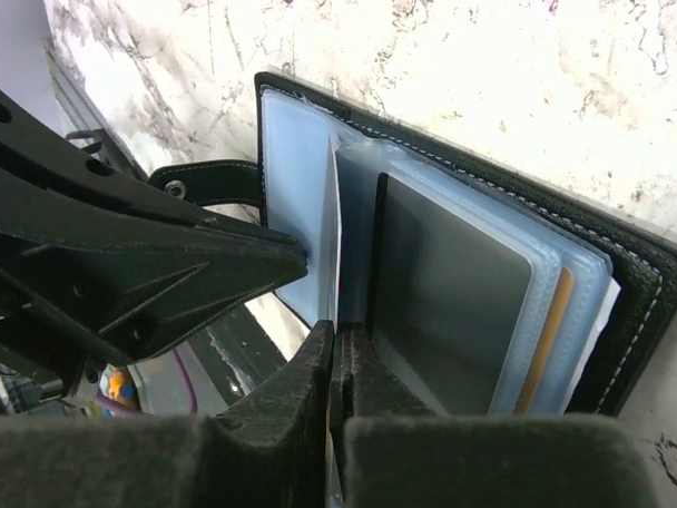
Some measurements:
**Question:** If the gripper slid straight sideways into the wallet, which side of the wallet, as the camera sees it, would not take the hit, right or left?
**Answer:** right

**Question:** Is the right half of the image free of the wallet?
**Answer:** no

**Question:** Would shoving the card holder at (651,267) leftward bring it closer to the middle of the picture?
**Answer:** yes

